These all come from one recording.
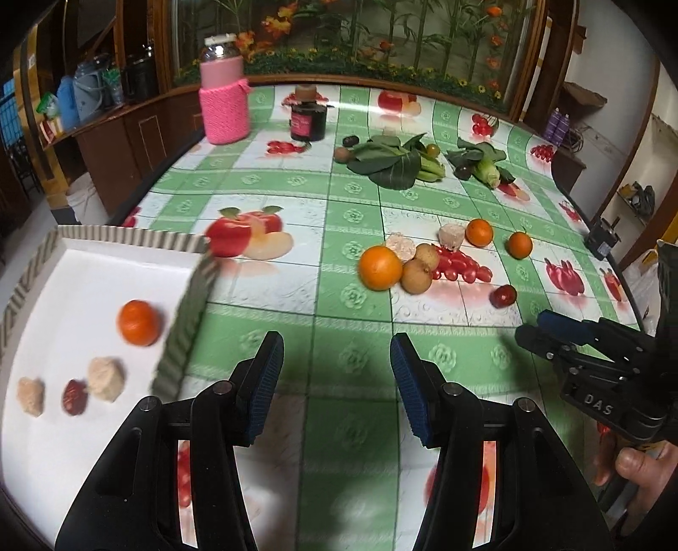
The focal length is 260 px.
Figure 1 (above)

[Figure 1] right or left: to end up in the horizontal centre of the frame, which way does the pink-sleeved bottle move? right
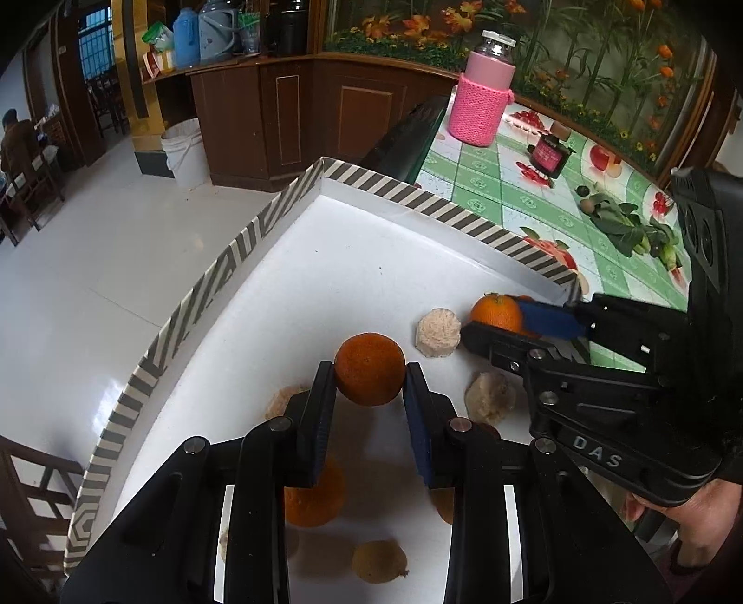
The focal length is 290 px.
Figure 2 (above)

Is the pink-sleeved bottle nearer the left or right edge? right
